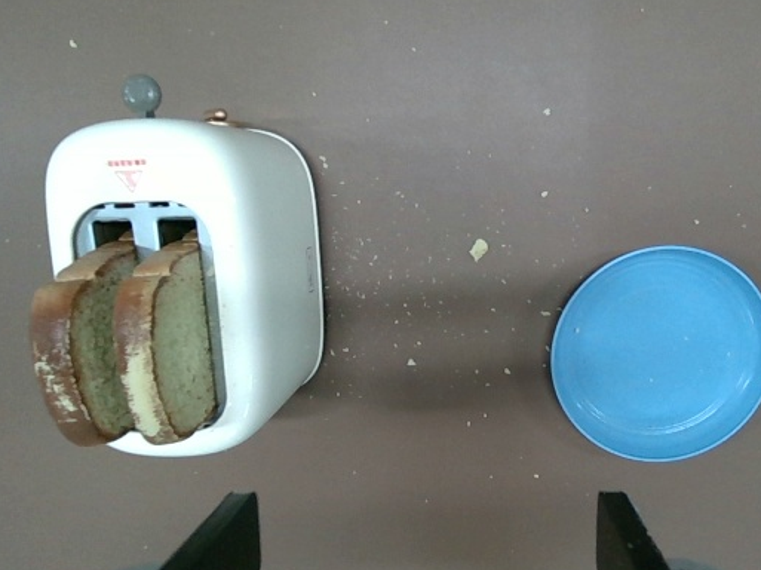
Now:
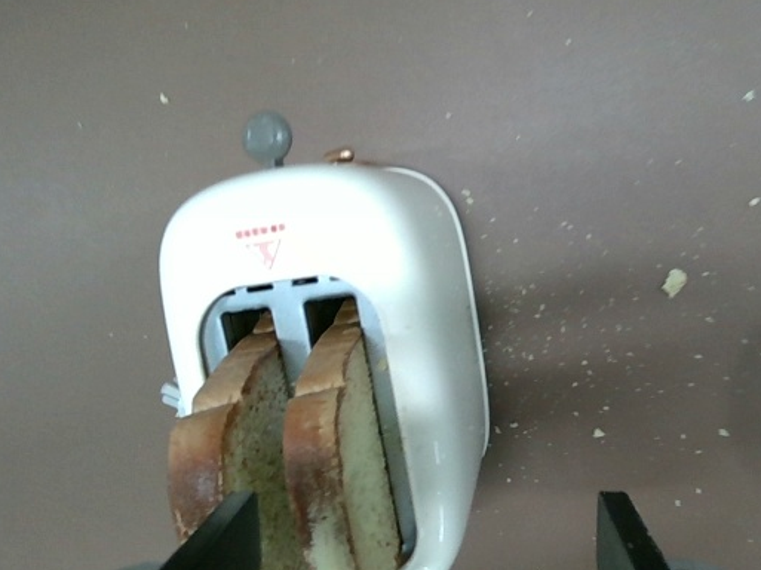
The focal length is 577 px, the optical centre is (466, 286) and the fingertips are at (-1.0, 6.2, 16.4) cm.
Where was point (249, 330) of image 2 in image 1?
[116, 238]
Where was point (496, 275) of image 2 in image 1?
[341, 227]
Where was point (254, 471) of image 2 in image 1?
[99, 330]
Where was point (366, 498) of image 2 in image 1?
[183, 360]
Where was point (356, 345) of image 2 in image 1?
[191, 254]
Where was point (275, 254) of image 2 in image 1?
[136, 181]
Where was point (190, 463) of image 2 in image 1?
[47, 311]
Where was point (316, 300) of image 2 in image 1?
[168, 220]
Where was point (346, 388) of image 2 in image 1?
[171, 277]
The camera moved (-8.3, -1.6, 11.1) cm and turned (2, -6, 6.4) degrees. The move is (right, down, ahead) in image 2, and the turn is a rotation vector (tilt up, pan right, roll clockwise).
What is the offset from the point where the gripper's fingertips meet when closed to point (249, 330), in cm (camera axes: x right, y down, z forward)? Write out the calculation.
Same point in image 1: (116, 238)
Lens distortion: too large to triangulate
Depth by eye: about 29.7 cm
Right of the camera = (x - centre x) * depth / focal length = (249 - 466) * 29.7 / 577 = -11.2 cm
Down from the camera = (y - centre y) * depth / focal length = (330 - 286) * 29.7 / 577 = 2.3 cm
From the fingertips = (right, down, depth) - fingertips = (-11.2, 2.3, 29.7) - (-1.0, 6.2, 16.4) = (-10.2, -3.9, 13.3) cm
If I closed now, would that point be between the fingertips? no
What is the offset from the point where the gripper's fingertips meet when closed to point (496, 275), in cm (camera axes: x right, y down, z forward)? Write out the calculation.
Same point in image 1: (341, 227)
Lens distortion: small
Corrected for the turn = (341, 227) rotated by (-2, 6, -6.4) degrees = (399, 259)
Shift in x = 399 - 496 = -97 px
Pixels from centre = 399 - 466 = -67 px
Depth = (focal length * move right - pixels from centre * move ahead) / shift = (577 * (-8.3) - (-67) * 11.1) / (-97) = (-4789.1 - (-743.7)) / (-97) = -4045.4 / (-97) = 41.7 cm
Right of the camera = (x - centre x) * depth / focal length = (496 - 466) * 41.7 / 577 = 2.2 cm
Down from the camera = (y - centre y) * depth / focal length = (275 - 286) * 41.7 / 577 = -0.8 cm
From the fingertips = (right, down, depth) - fingertips = (2.2, -0.8, 41.7) - (-1.0, 6.2, 16.4) = (3.2, -7.0, 25.3) cm
If I closed now, would that point be between the fingertips? no
